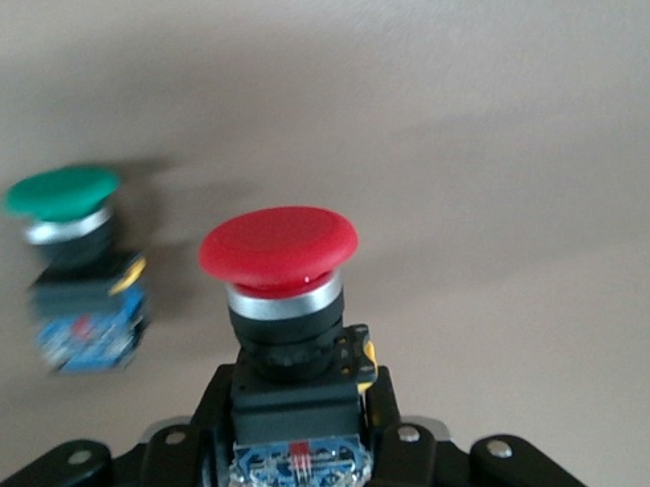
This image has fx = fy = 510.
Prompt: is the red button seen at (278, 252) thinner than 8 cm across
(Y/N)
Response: Y

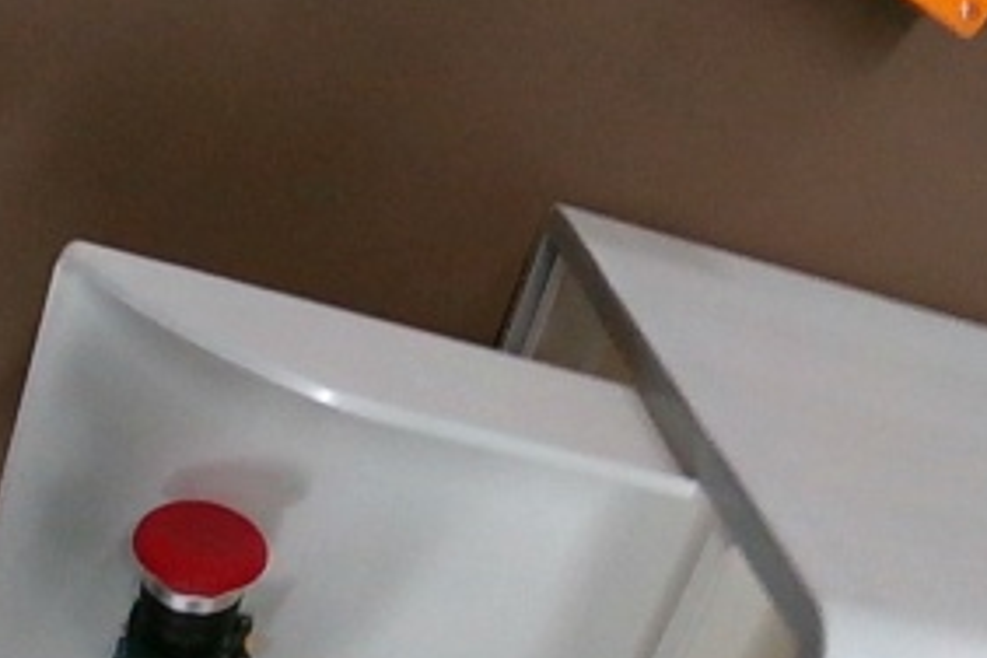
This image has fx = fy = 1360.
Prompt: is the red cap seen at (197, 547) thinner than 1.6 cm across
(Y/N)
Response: N

